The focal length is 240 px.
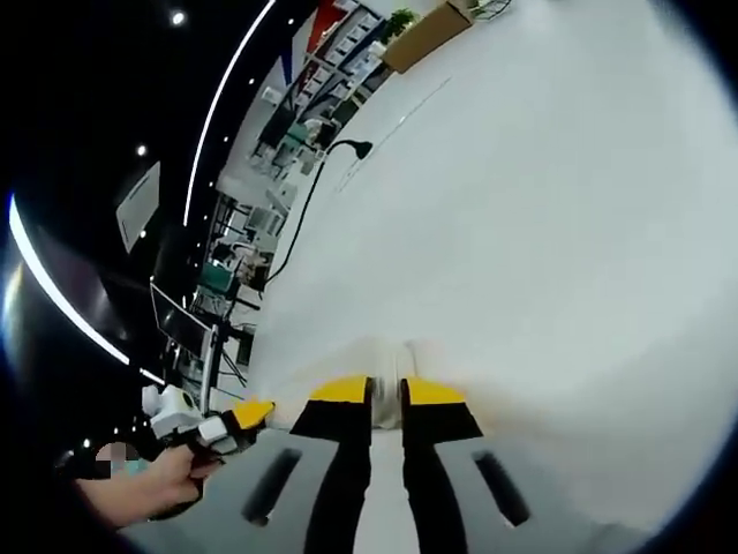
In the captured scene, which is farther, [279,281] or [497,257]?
[279,281]

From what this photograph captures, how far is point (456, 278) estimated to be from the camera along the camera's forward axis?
0.497 ft

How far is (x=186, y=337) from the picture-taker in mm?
604

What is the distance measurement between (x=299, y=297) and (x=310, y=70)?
21.208 ft

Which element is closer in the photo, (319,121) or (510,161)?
(510,161)

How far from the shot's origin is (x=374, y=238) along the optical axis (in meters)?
0.260

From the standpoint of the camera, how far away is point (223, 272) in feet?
5.587

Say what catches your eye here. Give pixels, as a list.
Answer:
- case [386,357]

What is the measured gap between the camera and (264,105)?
4631mm

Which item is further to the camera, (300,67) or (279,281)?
(300,67)

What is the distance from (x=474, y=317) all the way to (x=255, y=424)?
9.50 inches

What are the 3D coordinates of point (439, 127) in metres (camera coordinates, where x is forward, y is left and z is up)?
(0.248, -0.067, 0.165)

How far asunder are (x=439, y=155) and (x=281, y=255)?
58.0 centimetres

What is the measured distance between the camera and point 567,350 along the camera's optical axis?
0.080m

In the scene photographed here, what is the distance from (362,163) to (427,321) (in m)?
0.351

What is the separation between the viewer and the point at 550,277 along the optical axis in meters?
0.100

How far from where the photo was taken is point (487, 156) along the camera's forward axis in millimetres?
169

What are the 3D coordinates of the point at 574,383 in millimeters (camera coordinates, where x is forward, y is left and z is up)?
(70, -82, -50)
